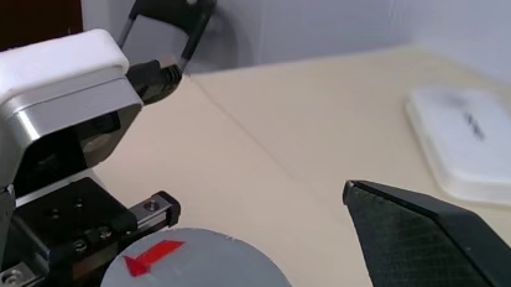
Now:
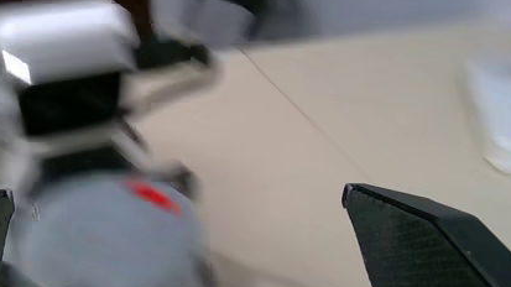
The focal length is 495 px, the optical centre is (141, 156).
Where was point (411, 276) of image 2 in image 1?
on the gripper
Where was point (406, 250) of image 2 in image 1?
on the gripper
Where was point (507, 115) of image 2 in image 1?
[456, 143]
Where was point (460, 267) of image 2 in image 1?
on the gripper
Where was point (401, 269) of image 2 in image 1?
on the gripper
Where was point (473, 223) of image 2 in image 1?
on the gripper
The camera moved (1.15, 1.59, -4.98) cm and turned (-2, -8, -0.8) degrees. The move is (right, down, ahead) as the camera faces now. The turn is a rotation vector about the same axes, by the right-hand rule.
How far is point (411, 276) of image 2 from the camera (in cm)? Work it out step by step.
Match in image 1: it moves with the camera, so can't triangulate
Depth by eye: about 7.9 cm
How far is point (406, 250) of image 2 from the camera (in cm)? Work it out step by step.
Match in image 1: it moves with the camera, so can't triangulate
Depth by eye: about 8.1 cm
